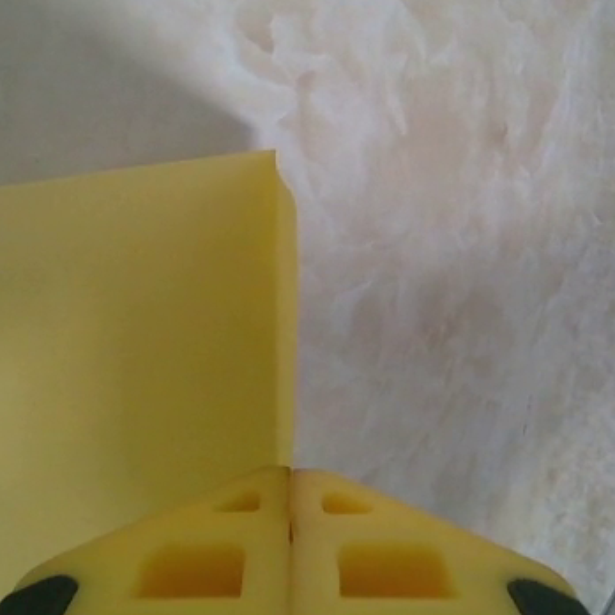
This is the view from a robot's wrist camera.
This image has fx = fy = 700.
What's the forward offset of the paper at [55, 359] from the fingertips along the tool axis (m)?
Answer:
~0.038 m
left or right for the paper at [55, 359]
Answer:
left
